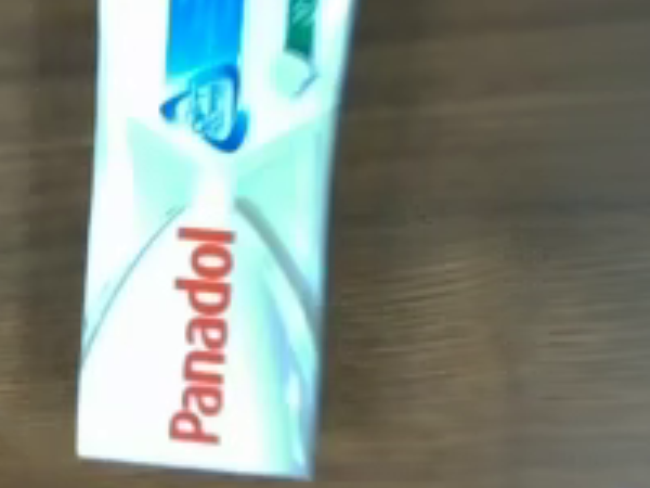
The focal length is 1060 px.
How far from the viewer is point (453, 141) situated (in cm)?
24.3

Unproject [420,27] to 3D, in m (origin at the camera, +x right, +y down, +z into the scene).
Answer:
(0.020, -0.048, 0.237)

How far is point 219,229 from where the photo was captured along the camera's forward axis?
0.214 meters

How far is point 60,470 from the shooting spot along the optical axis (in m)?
0.253

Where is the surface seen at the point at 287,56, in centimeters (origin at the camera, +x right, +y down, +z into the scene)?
(-0.8, -3.7, 20.6)

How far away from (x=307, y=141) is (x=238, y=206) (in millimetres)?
19

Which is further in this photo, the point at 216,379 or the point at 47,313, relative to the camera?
the point at 47,313

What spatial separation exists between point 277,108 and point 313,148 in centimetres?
1.0

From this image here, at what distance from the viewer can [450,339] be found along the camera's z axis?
253 millimetres

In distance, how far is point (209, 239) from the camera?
0.214m

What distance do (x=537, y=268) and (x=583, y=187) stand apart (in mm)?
21

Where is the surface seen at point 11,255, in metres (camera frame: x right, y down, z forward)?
(-0.073, 0.003, 0.240)

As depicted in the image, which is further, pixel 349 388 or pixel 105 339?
pixel 349 388

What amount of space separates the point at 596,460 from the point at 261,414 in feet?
0.277

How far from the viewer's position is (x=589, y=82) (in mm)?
243

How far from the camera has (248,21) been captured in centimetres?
20.5

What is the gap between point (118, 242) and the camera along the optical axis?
21.4 centimetres

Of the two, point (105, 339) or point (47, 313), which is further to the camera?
point (47, 313)

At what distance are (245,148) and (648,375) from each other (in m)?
0.111

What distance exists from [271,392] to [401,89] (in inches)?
2.86

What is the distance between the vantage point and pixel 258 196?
212 mm
